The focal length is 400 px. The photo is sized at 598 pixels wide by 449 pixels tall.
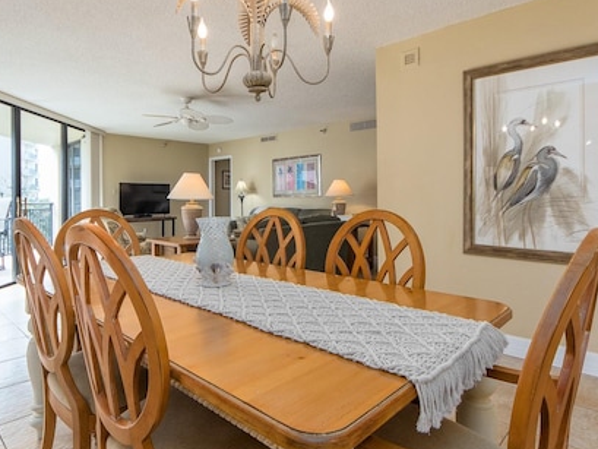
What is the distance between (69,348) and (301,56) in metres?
3.00

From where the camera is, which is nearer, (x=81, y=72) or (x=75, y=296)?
(x=75, y=296)

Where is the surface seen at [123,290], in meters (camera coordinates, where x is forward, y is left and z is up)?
(0.83, 0.37, -0.13)

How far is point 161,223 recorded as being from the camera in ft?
27.2

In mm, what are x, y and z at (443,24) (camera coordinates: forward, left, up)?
(2871, -1027, 1446)

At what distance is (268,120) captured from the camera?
639 cm

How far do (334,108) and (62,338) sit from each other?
503 centimetres

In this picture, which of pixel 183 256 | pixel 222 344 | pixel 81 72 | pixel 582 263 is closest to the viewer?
pixel 582 263

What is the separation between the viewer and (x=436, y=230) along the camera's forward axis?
314cm

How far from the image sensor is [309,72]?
12.9 ft

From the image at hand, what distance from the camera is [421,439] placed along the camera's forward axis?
1140 mm

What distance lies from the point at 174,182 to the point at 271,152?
7.49 ft

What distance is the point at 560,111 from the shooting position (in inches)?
100

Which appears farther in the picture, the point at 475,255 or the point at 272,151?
the point at 272,151

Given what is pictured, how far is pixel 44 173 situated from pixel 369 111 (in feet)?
15.6

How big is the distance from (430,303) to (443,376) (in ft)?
1.85

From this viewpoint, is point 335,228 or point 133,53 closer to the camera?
point 133,53

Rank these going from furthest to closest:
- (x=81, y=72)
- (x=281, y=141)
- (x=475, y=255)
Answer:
(x=281, y=141)
(x=81, y=72)
(x=475, y=255)

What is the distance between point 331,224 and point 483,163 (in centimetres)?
166

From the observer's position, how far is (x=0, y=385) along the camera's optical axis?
227 centimetres

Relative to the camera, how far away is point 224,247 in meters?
1.55

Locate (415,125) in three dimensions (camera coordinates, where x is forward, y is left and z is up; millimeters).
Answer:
(3159, -887, 783)

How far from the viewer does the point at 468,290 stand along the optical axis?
9.92 feet
